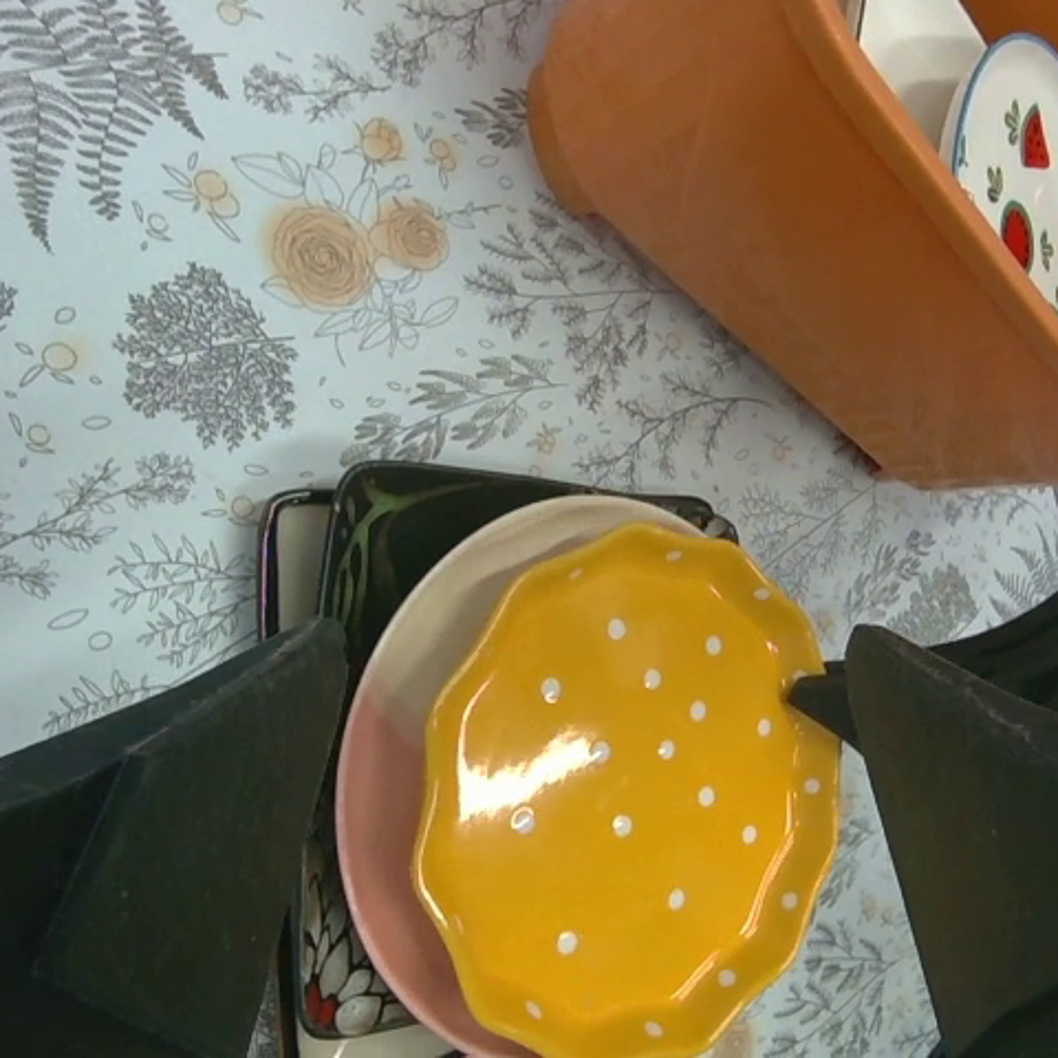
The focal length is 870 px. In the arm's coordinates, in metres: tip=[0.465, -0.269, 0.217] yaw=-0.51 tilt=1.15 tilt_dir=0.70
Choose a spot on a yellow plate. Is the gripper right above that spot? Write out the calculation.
Yellow plate: pixel (627, 836)
Spot straight below the gripper: (254, 650)
Error right in the picture: about 0.123 m
Error up in the picture: about -0.068 m
Picture right, in the arm's axes = (cos(yaw), sin(yaw)) = (cos(-0.51), sin(-0.51)) = (0.873, -0.488)
Picture up, in the arm's axes = (-sin(yaw), cos(yaw)) = (0.488, 0.873)
Move = error right * picture right + error up * picture up = 0.123 * (0.873, -0.488) + (-0.068) * (0.488, 0.873) = (0.074, -0.119) m
Goal = tip + move = (0.465, -0.269) + (0.074, -0.119) = (0.539, -0.388) m
Length of the move = sqrt(0.074^2 + (-0.119)^2) = 0.140 m
Lined up (within 0.02 m)? 0.140 >= 0.02, so no
